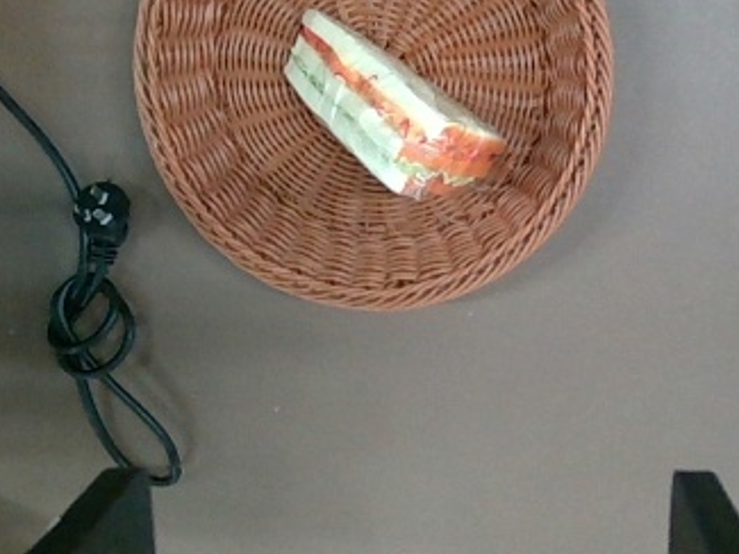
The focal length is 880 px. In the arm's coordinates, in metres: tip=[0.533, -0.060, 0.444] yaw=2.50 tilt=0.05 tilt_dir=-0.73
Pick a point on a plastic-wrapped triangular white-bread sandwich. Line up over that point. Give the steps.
Plastic-wrapped triangular white-bread sandwich: at (403, 128)
Where the gripper would land: (493, 177)
Offset right in the picture ~ -0.046 m
Offset up in the picture ~ 0.041 m
Picture right, in the arm's axes = (cos(yaw), sin(yaw)) = (cos(2.50), sin(2.50)) = (-0.801, 0.598)
Picture up, in the arm's axes = (-sin(yaw), cos(yaw)) = (-0.598, -0.801)
Move = offset right * picture right + offset up * picture up = -0.046 * (-0.801, 0.598) + 0.041 * (-0.598, -0.801) = (0.012, -0.060) m
New position = tip + move = (0.533, -0.060) + (0.012, -0.060) = (0.545, -0.120) m
Distance to move = sqrt(0.012**2 + (-0.060)**2) = 0.061 m
Lined up already (within 0.02 m)? 0.061 >= 0.02, so no
